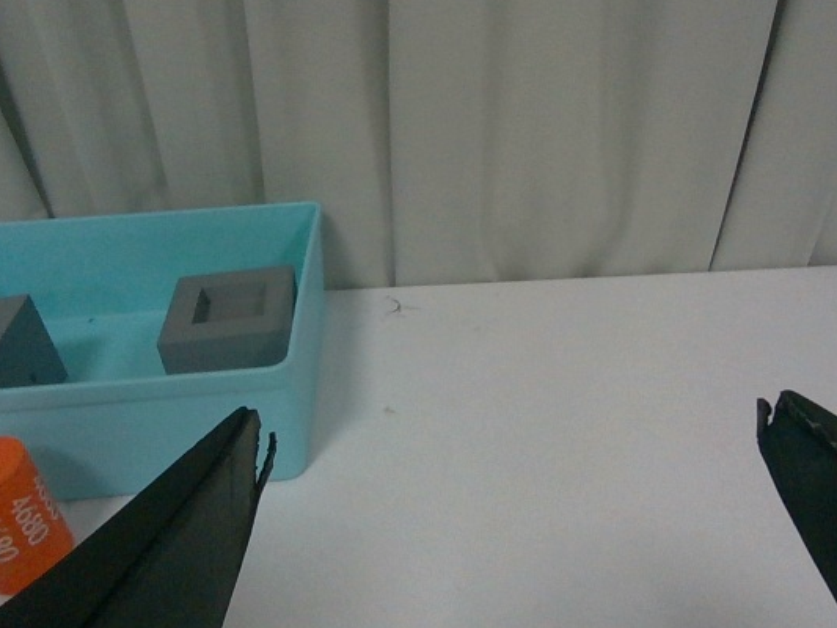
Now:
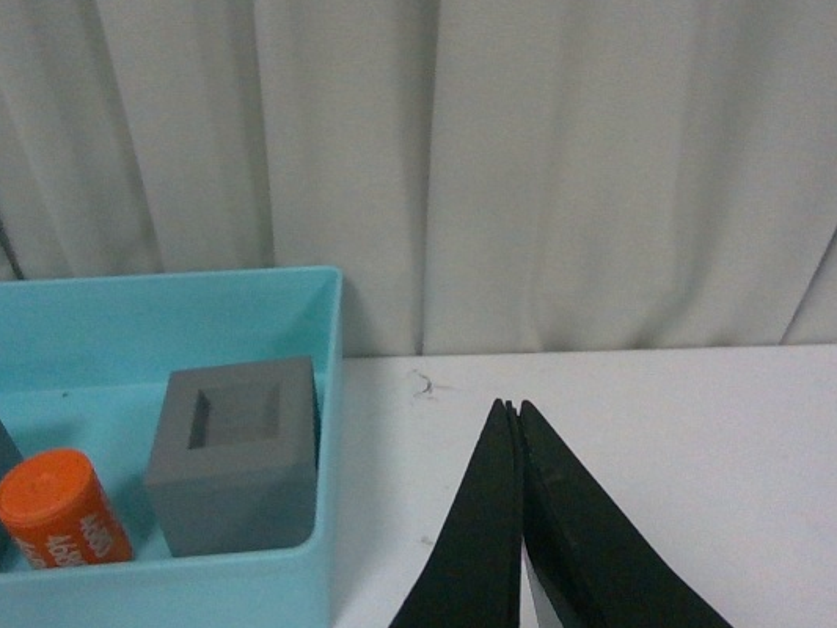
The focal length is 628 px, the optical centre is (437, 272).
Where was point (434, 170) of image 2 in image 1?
[392, 112]
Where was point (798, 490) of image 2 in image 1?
[707, 372]
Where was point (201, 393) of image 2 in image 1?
[203, 291]
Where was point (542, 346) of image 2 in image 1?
[498, 275]
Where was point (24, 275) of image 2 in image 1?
[56, 216]
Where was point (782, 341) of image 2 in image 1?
[709, 268]
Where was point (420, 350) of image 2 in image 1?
[393, 281]
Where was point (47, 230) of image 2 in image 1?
[77, 176]
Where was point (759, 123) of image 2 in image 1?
[658, 66]
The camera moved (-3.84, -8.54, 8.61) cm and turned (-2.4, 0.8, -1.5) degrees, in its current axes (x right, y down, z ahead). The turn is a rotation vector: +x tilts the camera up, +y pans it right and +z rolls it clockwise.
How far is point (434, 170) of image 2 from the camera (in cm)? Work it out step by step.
Same point in image 1: (392, 112)
Lens distortion: small
With the camera's turn undone = (392, 112) rotated by (2.4, -0.8, 1.5) degrees = (387, 82)
Disparity in y = 82 - 170 = -88 px
Pixels from centre = 82 - 272 = -190 px
Depth = (focal length · move down - pixels from centre · move ahead) / disparity = (628 · (-8.54) - (-190) · 8.61) / (-88) = (-5363.12 - (-1635.9)) / (-88) = -3727.22 / (-88) = 42.4 cm
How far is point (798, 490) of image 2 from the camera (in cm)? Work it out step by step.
Same point in image 1: (707, 372)
Lens distortion: small
With the camera's turn undone = (707, 372) rotated by (2.4, -0.8, 1.5) degrees = (693, 352)
Disparity in y = 352 - 490 = -138 px
Pixels from centre = 352 - 272 = 80 px
Depth = (focal length · move down - pixels from centre · move ahead) / disparity = (628 · (-8.54) - 80 · 8.61) / (-138) = (-5363.12 - 688.8) / (-138) = -6051.92 / (-138) = 43.9 cm
